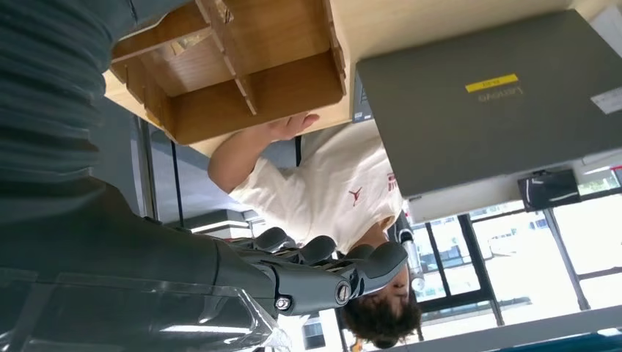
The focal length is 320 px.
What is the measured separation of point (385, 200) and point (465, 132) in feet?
1.95

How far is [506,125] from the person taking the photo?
0.42 metres

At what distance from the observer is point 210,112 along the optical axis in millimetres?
351

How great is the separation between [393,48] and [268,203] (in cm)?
47.7

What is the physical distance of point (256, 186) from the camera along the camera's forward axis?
78.4 cm

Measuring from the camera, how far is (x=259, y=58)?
0.34 m

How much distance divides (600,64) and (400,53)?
271 mm

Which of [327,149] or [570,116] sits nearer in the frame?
[570,116]

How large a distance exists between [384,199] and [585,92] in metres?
0.62

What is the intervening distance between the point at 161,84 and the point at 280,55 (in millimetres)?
134

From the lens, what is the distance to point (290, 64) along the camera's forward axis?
0.35m

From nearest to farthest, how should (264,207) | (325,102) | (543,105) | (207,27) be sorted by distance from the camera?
1. (207,27)
2. (325,102)
3. (543,105)
4. (264,207)

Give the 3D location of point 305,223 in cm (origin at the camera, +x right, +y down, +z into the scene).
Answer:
(-1.4, 11.9, 86.3)

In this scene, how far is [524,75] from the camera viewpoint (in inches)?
17.78

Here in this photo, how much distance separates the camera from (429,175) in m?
0.40

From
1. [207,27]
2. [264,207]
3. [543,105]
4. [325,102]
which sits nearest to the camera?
[207,27]

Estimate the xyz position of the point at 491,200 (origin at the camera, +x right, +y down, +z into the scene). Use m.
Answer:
(1.606, 0.186, 2.784)

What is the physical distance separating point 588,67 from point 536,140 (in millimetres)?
150

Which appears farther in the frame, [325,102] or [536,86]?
[536,86]

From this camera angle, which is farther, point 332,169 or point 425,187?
point 332,169

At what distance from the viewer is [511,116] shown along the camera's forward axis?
16.72 inches

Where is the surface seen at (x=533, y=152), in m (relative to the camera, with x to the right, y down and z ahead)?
(0.281, -0.034, 0.395)

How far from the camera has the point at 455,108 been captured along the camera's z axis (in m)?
0.45
